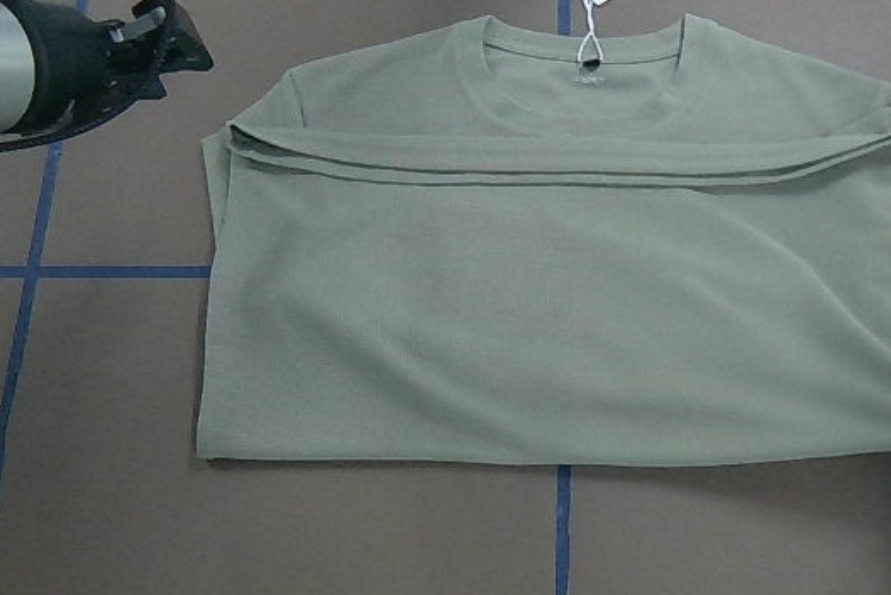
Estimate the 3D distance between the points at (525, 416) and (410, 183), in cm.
21.4
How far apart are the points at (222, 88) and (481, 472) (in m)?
0.388
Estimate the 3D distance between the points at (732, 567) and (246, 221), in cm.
43.8
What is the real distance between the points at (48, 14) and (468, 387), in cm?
35.1
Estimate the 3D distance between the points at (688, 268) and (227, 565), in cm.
39.1
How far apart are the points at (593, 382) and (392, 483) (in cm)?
16.1
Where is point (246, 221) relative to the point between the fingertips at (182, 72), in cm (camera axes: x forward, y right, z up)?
6.6, 2.5, -9.2
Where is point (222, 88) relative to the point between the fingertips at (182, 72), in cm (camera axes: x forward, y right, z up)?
13.7, -1.5, 2.6
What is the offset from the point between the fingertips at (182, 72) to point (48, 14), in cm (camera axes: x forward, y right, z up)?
-16.4, -1.7, -1.6
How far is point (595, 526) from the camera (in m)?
0.831
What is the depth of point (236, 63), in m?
0.970
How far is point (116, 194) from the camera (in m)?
0.922
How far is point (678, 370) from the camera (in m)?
0.860
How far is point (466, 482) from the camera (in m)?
0.842
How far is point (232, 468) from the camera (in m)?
0.841
